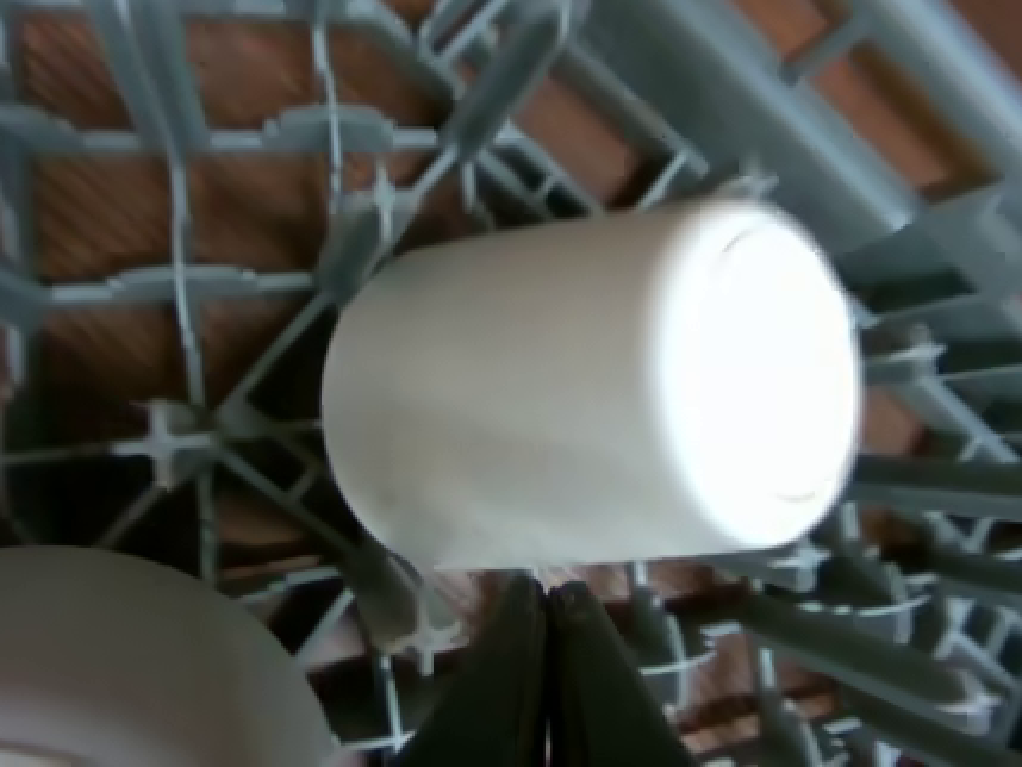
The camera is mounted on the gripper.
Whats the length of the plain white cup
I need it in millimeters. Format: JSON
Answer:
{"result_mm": 103}
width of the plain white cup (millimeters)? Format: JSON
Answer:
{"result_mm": 61}
